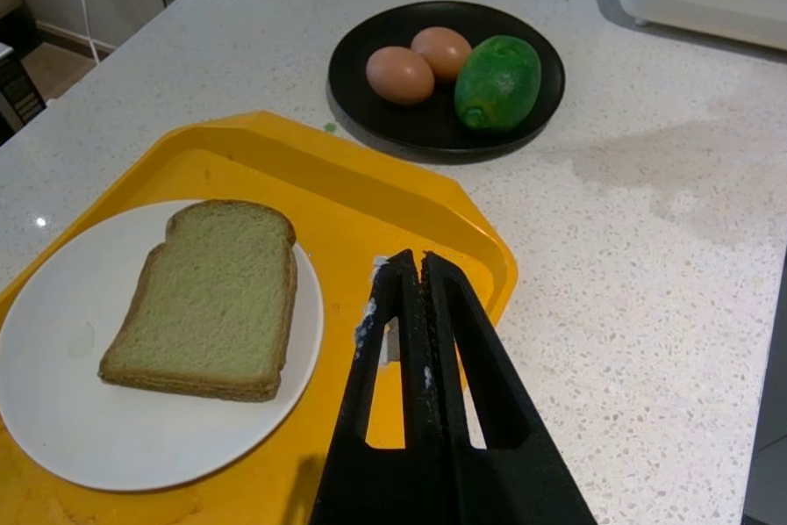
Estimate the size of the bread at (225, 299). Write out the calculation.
Physical size ≈ 10.3 cm
Endpoints: (137, 286), (291, 310)
Size in pixels = √((291 - 137)² + (310 - 286)²) = 156 px
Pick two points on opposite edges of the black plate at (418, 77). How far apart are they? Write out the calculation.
Physical size ≈ 20.5 cm
Endpoints: (328, 77), (563, 77)
Size in pixels = 563 - 328 = 235 px
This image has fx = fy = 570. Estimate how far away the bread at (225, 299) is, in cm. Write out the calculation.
Distance from the camera = focal length × physical size / size in pixels = 570 × 10.3 / 156 = 37.6 cm
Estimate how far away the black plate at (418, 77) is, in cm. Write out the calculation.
Distance from the camera = focal length × physical size / size in pixels = 570 × 20.5 / 235 = 49.7 cm
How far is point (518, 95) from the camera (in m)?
0.429
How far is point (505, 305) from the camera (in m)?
0.377
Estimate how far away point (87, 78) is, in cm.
52.4
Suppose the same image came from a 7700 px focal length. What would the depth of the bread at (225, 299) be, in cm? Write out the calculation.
Distance from the camera = focal length × physical size / size in pixels = 7700 × 10.3 / 156 = 508.4 cm
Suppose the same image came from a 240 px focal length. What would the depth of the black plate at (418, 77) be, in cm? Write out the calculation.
Distance from the camera = focal length × physical size / size in pixels = 240 × 20.5 / 235 = 20.9 cm
